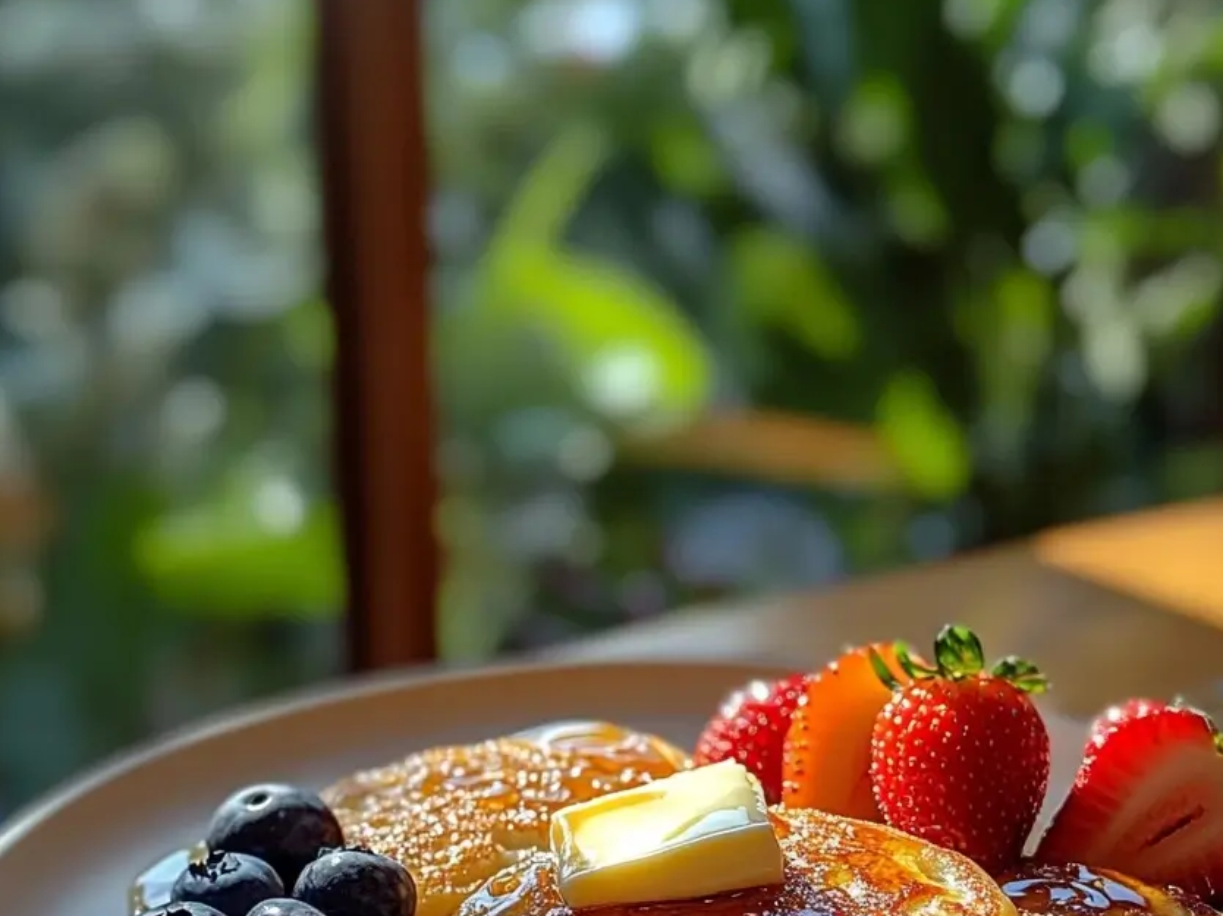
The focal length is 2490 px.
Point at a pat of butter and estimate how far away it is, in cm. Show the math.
Position in the image: (667, 839)
Edge pixels: (557, 856), (770, 822)
Span in the image = √((770 - 557)² + (856 - 822)²) = 216 px
Physical span ≈ 2.9 cm
Depth = focal length · physical span / span in the image = 2490 · 2.9 / 216 = 33.4 cm
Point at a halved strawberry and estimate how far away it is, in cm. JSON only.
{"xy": [1179, 803], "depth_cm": 35.7}
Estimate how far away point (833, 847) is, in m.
0.343
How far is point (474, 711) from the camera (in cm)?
43.9
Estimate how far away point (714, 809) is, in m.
0.333
